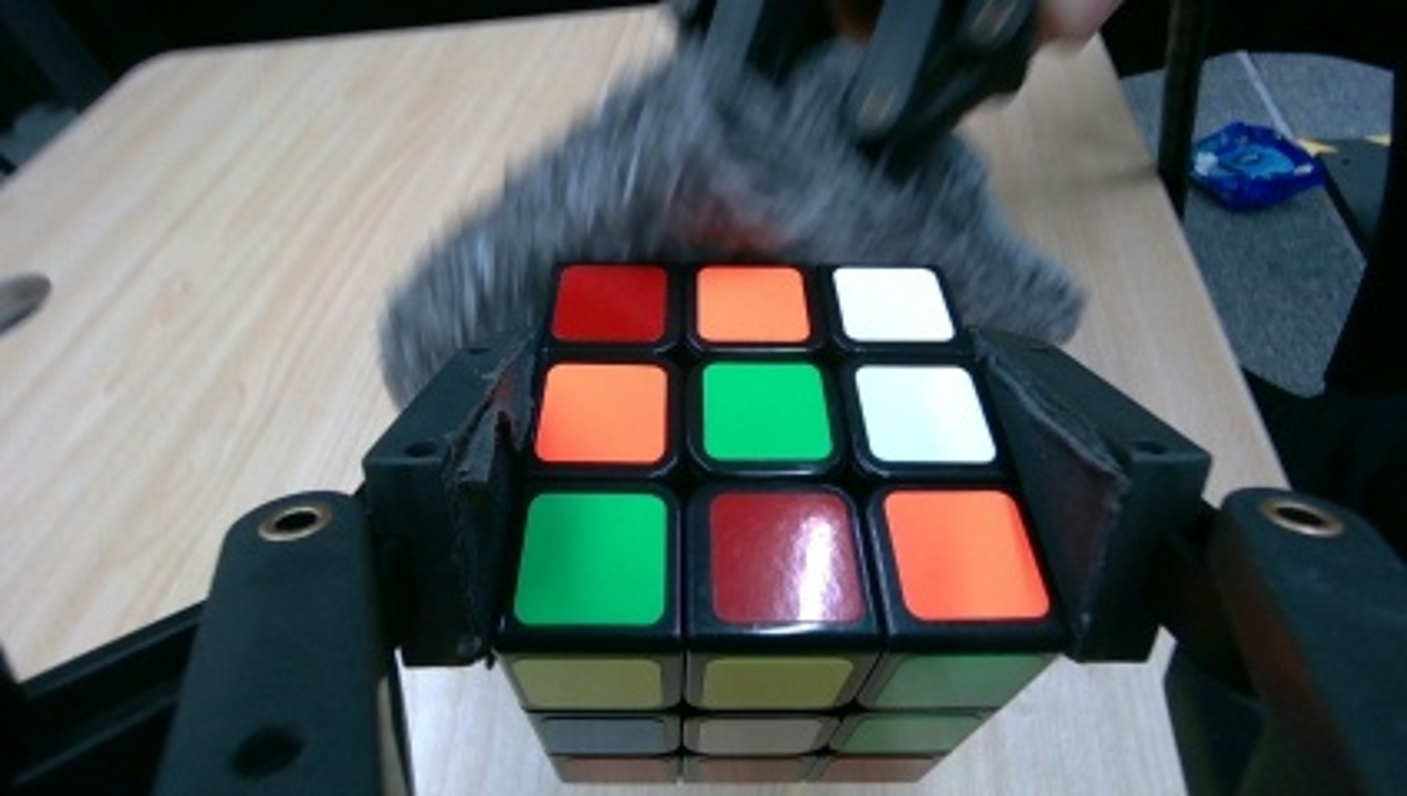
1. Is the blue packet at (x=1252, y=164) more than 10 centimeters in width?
Yep.
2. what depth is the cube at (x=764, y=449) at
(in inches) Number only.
3
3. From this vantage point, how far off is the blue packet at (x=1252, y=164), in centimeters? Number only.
119
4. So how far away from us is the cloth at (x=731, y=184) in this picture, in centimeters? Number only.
12
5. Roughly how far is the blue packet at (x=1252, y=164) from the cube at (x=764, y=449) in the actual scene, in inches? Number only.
58
